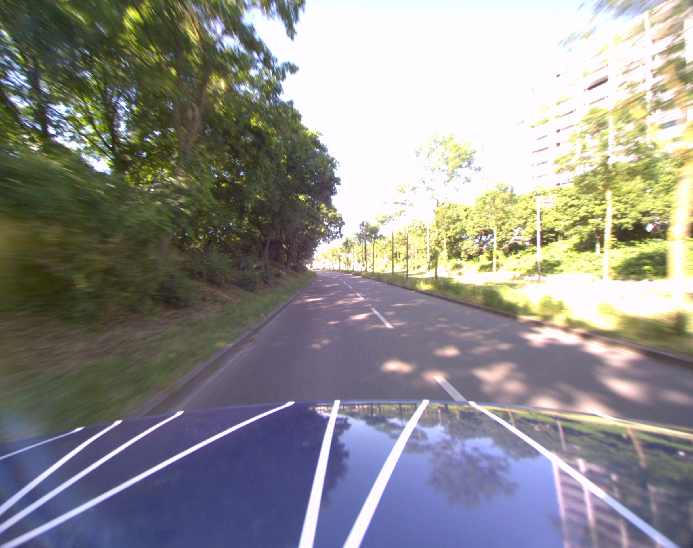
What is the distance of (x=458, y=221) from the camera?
3425cm

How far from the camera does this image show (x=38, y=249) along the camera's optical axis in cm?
341

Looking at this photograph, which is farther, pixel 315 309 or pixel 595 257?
pixel 595 257

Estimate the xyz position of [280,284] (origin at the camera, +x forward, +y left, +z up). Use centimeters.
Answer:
(1734, 449, -68)

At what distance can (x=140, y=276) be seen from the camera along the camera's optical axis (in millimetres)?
5166

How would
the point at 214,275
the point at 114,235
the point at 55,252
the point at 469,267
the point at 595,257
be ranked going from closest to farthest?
the point at 55,252 → the point at 114,235 → the point at 214,275 → the point at 595,257 → the point at 469,267

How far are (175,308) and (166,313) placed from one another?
0.74ft

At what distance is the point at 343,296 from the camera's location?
14764 millimetres

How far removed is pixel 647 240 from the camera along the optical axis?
82.2 feet

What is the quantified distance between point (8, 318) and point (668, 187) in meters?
39.8

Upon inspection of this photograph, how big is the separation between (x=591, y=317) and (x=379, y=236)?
94.1 ft

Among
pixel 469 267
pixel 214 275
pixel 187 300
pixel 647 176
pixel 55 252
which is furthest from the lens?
pixel 469 267

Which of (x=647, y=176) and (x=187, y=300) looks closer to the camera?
(x=187, y=300)

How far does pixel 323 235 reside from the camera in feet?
121

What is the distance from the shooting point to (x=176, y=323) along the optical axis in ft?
19.8

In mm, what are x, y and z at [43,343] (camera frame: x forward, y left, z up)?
(3671, 4426, -1012)

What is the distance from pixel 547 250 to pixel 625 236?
7270mm

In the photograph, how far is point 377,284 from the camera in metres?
23.2

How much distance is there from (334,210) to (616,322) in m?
33.7

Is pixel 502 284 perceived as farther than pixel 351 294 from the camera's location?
Yes

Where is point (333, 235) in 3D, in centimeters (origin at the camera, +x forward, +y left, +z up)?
(4219, 216, 619)

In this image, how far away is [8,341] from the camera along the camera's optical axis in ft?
11.4

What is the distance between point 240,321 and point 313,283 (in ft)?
57.9
